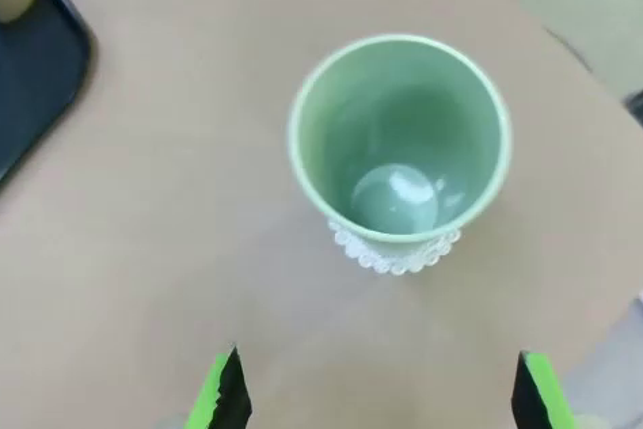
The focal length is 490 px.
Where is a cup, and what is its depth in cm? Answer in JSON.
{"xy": [402, 129], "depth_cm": 28.2}
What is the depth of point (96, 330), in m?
0.341
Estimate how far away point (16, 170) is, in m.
0.364
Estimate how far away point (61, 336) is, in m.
0.341
